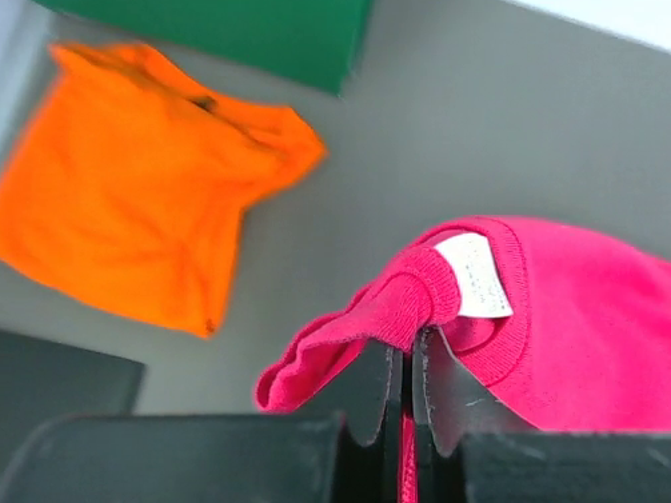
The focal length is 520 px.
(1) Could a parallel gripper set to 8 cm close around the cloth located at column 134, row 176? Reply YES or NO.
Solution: NO
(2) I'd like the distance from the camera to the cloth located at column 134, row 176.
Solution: The distance from the camera to the cloth located at column 134, row 176 is 40.9 cm.
